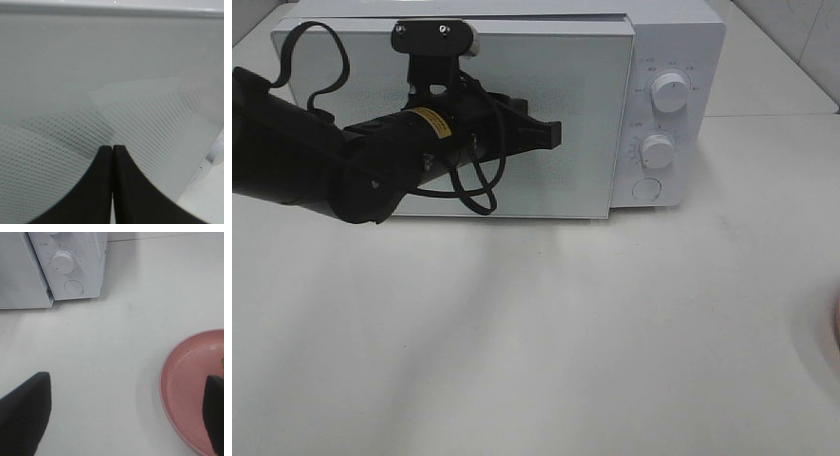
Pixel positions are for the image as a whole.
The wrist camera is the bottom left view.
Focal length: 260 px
(1) I'm aiming for the pink plate at (188, 391): left or right from here? Use a full sentence.
Solution: With the gripper as reference, the pink plate at (188, 391) sits to the right.
(2) Tell me the distance from the camera to the pink plate at (188, 391). Use a full sentence.
Solution: The camera is separated from the pink plate at (188, 391) by 38.3 cm.
